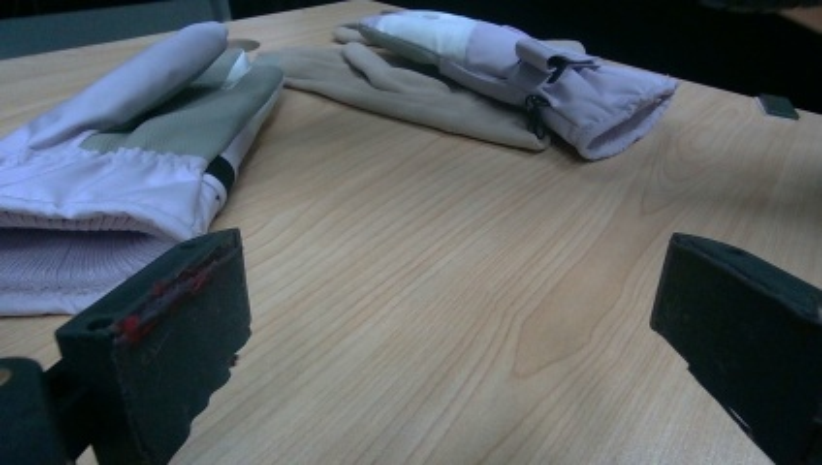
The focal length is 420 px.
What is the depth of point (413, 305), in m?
0.165
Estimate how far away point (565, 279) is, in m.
0.179
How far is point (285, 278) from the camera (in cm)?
17.4
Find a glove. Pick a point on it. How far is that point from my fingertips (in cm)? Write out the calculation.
Where the fingertips would meet: at (447, 260), depth ≈ 11.4 cm
Glove: at (600, 101), depth ≈ 25.2 cm
Forward = object depth - fingertip depth = 25.2 - 11.4 = 13.8 cm
Right of the fingertips ≈ 10.4 cm
Down from the fingertips ≈ -8.7 cm
Distance = √(forward² + right² + down²) = √(13.8² + 10.4² + (-8.7)²) = 19.3 cm
